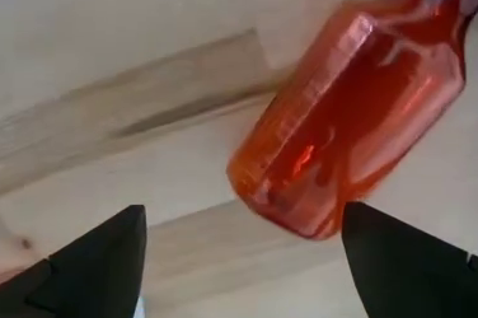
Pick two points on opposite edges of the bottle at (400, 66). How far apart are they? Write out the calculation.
True size: about 4.3 cm
Endpoints: (330, 17), (451, 102)
Size in pixels = sqrt((451 - 330)^2 + (102 - 17)^2) = 148 px
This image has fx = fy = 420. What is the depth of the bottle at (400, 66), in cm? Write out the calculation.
Distance from the camera = focal length * true size / size in pixels = 420 * 4.3 / 148 = 12.2 cm
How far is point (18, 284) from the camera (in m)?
0.066
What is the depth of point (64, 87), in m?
0.139
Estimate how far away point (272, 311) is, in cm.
18.2
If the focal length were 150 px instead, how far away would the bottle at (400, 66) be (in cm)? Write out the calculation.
Distance from the camera = focal length * true size / size in pixels = 150 * 4.3 / 148 = 4.4 cm
